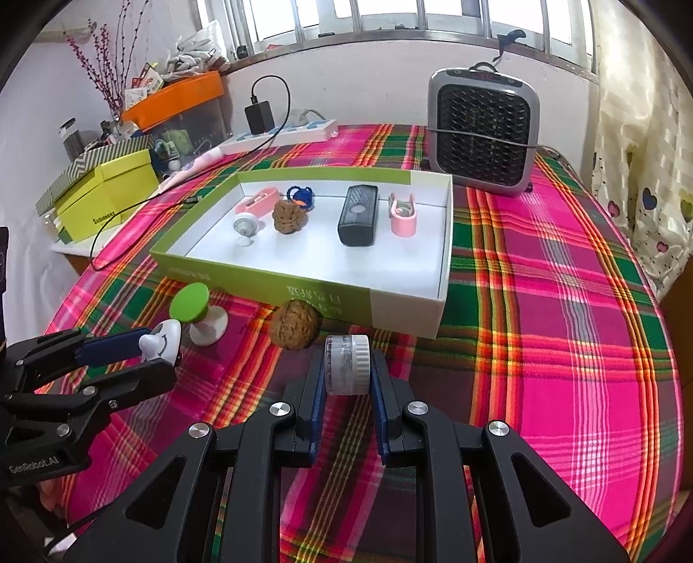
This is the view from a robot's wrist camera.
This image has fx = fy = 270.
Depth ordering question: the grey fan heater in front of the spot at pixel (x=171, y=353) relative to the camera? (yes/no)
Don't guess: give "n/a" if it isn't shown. No.
